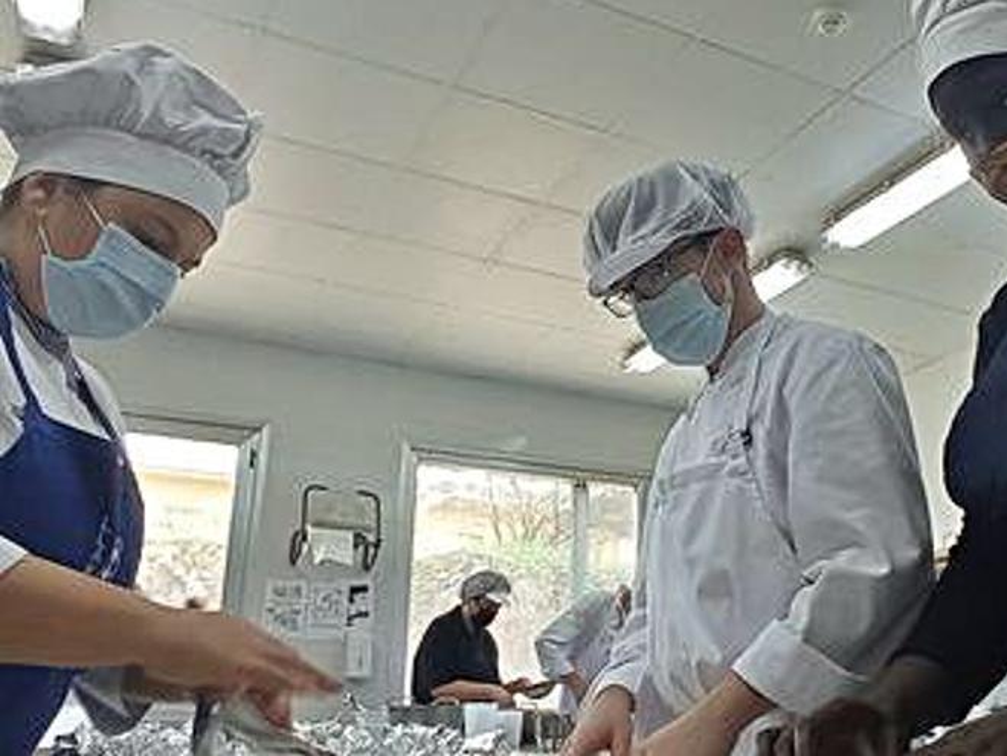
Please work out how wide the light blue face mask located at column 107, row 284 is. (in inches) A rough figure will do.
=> roughly 7 inches
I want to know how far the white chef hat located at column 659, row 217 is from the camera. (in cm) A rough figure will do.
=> Roughly 192 centimeters from the viewpoint.
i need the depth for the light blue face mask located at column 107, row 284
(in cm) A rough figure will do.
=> That's 186 centimeters.
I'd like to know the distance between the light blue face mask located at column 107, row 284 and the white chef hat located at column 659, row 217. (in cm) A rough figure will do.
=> Straight line: 65 centimeters.
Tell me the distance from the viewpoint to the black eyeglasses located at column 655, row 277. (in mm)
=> The black eyeglasses located at column 655, row 277 sits about 1944 millimeters away.
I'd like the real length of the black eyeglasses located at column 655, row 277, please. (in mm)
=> That's around 163 millimeters.
